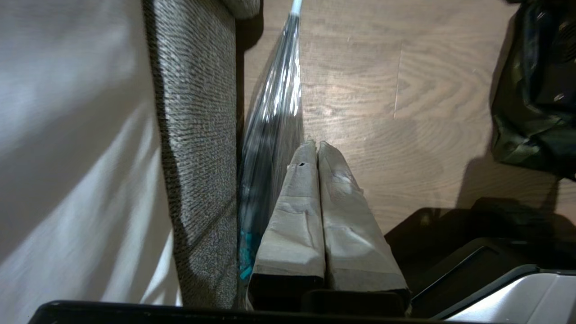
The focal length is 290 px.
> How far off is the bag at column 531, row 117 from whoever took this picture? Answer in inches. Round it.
17
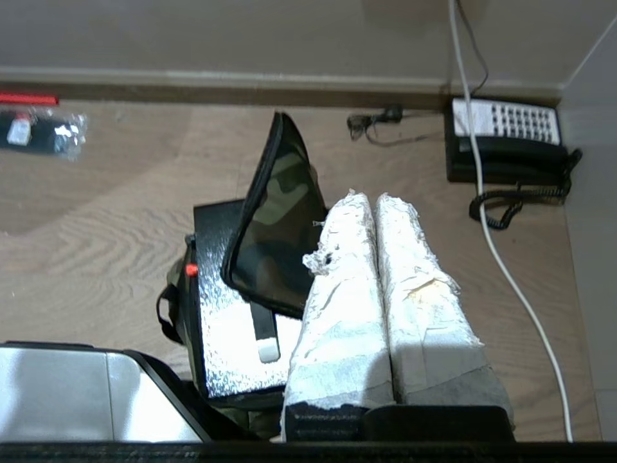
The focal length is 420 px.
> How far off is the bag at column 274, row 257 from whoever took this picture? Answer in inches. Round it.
21
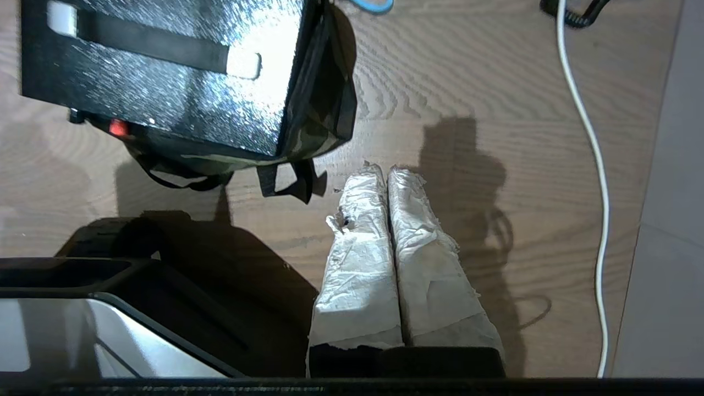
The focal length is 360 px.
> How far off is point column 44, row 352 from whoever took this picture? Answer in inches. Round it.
12
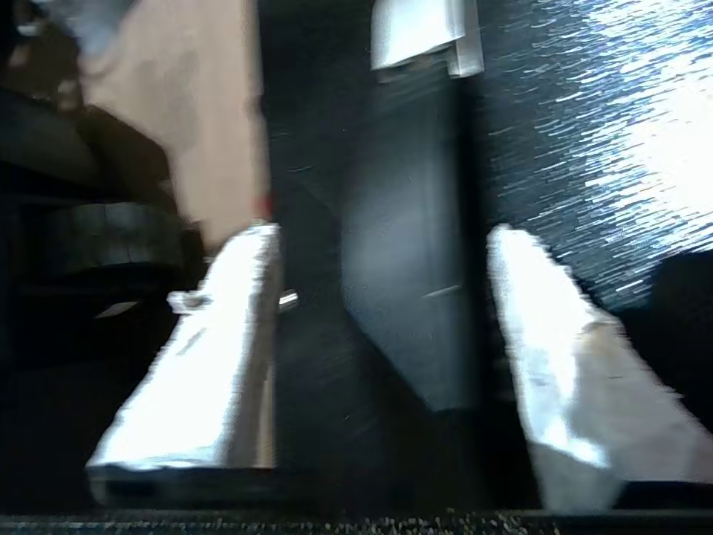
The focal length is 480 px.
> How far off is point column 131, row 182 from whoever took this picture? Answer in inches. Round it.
19
